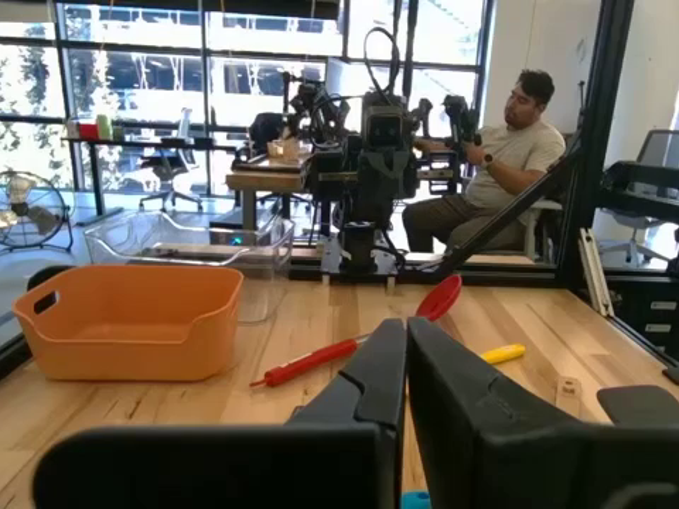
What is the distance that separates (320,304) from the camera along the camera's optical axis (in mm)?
669

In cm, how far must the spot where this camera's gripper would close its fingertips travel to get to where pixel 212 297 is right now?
48.8

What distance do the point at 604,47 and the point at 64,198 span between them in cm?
409.4

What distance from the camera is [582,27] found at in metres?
3.745

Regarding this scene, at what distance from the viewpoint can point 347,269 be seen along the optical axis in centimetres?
75.9

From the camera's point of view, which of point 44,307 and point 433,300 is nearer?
point 44,307

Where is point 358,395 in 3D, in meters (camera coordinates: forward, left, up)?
(0.067, -0.003, -0.021)

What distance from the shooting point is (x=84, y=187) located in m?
4.014

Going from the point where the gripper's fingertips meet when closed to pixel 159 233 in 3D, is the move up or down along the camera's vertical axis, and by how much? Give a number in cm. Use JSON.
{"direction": "up", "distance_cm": 5.2}

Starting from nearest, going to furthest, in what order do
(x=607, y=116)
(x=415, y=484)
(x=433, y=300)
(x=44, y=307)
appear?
(x=415, y=484), (x=44, y=307), (x=433, y=300), (x=607, y=116)

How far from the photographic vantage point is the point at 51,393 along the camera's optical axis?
0.442 m

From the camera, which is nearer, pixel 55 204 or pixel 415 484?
pixel 415 484

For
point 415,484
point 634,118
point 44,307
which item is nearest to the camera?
point 415,484

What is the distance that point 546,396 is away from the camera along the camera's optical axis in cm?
45.5

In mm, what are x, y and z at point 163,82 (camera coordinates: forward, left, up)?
(3901, 1460, 1432)

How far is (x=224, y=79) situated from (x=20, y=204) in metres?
1.823

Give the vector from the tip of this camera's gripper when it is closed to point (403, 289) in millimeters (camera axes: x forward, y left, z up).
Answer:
(626, -88, -36)

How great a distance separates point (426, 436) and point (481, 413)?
0.025m

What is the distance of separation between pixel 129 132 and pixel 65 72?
670 mm

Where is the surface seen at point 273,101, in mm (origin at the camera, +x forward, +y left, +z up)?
(3949, 553, 1306)

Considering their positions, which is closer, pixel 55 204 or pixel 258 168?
pixel 258 168

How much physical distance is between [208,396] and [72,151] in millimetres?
4230

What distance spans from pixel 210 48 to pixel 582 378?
160.61 inches

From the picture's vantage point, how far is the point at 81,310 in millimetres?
546

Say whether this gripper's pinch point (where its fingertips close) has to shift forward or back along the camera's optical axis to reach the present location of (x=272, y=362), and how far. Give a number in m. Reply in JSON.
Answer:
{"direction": "forward", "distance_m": 0.401}

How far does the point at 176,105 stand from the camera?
3.930 meters

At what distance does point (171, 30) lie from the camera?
3.833 metres
